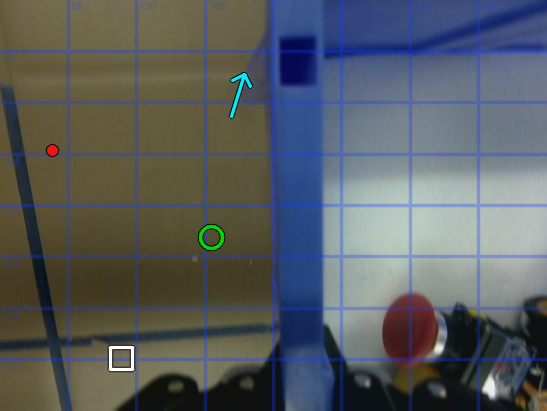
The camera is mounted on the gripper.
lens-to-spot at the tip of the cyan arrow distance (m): 0.323
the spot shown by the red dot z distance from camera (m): 0.329
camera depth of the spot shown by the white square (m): 0.378
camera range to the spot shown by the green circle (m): 0.358
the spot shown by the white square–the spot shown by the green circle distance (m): 0.149
